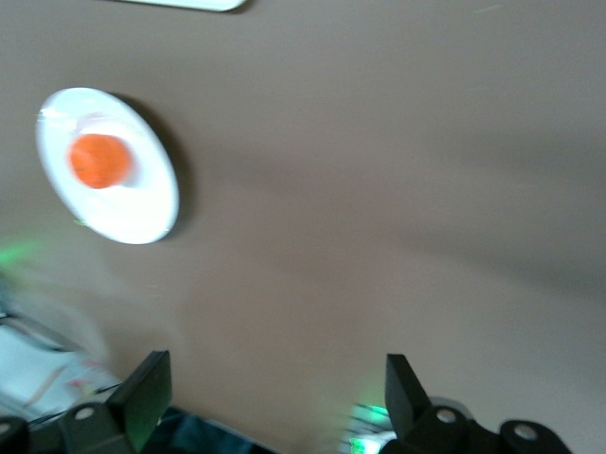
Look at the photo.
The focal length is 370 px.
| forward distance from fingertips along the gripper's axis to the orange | 319 millimetres. |
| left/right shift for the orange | Left 249 millimetres. |
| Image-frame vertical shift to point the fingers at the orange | Up. |
